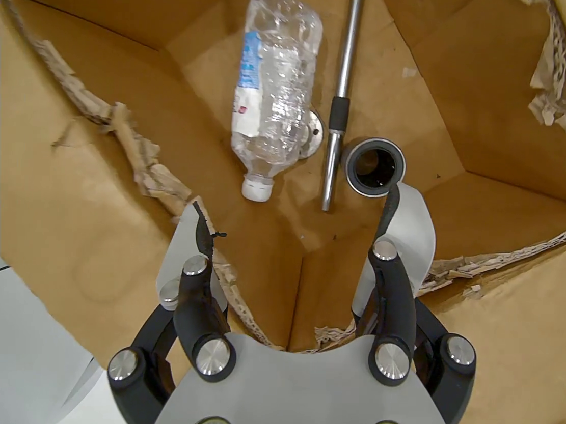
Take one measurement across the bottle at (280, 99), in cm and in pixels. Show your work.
Physical size ≈ 6.9 cm
Edge pixels: (235, 93), (309, 103)
Size in pixels = √((309 − 235)² + (103 − 93)²) = 75 px
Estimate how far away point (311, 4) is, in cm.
23.4
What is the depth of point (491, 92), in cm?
16.1
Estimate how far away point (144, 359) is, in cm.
7.4
